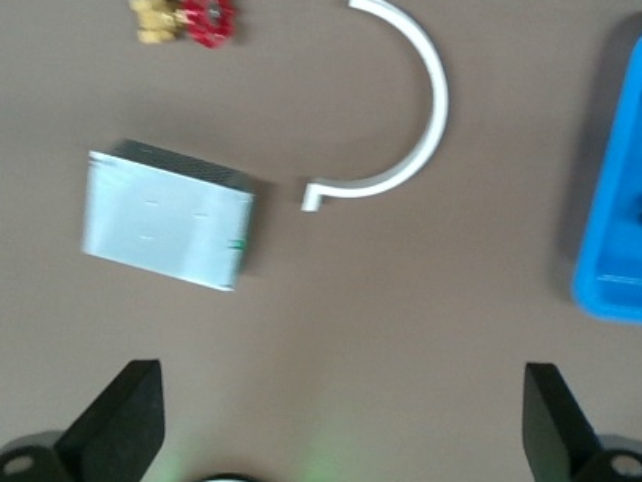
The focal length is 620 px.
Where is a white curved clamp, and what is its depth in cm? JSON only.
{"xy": [342, 188], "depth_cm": 50.8}
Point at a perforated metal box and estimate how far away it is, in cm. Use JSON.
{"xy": [166, 212], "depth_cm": 50.5}
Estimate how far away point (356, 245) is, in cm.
54.9
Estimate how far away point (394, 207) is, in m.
0.534
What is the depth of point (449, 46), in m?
0.481
